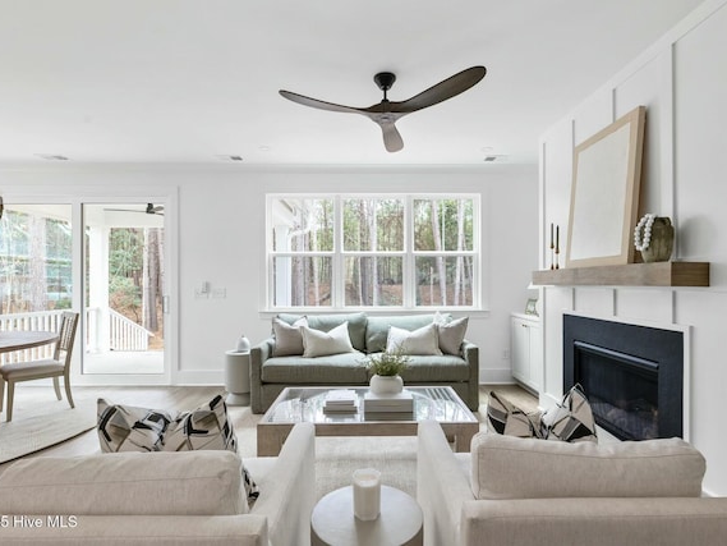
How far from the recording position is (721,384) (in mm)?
2079

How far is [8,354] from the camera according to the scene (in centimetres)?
529

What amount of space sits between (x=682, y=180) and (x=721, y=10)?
77 cm

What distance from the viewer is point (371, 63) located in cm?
270

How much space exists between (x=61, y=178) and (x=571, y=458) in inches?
231

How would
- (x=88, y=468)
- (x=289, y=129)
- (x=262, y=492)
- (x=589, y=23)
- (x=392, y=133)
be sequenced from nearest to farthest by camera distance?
(x=88, y=468), (x=262, y=492), (x=589, y=23), (x=392, y=133), (x=289, y=129)

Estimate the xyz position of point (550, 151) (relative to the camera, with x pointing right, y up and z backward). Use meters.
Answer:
(1.62, 1.05, -3.88)

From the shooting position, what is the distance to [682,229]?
233cm

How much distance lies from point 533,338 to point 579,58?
2796 mm

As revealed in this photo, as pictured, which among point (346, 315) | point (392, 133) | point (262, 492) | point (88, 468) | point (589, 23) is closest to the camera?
point (88, 468)

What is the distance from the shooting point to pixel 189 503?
1083mm

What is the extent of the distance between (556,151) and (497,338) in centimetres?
232

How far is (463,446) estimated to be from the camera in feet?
8.94

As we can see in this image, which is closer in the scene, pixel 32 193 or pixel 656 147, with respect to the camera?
pixel 656 147

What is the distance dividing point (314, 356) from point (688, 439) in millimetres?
2948

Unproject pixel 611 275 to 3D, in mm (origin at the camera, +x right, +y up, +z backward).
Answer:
(1489, -15, -2678)

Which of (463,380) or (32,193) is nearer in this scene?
(463,380)

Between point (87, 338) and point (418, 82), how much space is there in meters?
4.79

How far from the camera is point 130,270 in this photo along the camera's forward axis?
17.8 feet

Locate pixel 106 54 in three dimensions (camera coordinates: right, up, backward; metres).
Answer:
(-1.47, 1.25, -2.60)

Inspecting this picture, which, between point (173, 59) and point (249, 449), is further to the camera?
point (249, 449)

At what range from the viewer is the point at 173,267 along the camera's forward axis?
5.20 meters

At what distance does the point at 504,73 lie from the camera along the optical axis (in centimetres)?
284
